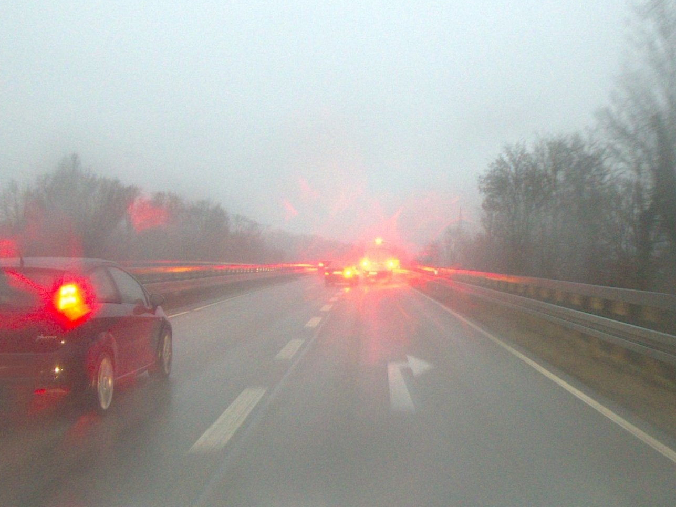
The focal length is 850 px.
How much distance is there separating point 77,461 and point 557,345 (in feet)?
32.9

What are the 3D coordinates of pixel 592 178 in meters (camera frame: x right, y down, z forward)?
(9.55, -2.68, 31.31)

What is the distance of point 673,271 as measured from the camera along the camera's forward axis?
64.4 ft

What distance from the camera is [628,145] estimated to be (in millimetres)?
21776

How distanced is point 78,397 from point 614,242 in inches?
959

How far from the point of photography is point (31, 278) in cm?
683

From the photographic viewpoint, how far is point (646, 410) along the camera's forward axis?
8.20 m

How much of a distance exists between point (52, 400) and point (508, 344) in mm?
9745

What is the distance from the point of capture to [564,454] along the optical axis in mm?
6447

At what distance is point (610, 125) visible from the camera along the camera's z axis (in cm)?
2214

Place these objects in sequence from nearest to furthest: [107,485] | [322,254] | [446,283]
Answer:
[107,485] → [446,283] → [322,254]

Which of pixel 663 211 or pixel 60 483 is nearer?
pixel 60 483

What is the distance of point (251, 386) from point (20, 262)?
3.35 m

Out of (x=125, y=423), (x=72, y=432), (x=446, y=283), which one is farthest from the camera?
(x=446, y=283)

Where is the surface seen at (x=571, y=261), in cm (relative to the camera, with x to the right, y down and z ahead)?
(981, 33, 3506)

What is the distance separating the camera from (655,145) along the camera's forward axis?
63.9 ft

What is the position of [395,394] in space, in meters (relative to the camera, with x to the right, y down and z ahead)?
(0.65, 1.50, 9.44)

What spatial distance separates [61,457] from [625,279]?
981 inches

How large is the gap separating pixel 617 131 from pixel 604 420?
15.1 meters

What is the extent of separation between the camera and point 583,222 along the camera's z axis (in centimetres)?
2992

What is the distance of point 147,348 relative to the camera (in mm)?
9443

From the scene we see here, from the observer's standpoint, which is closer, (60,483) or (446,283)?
(60,483)

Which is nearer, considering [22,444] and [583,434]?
[22,444]
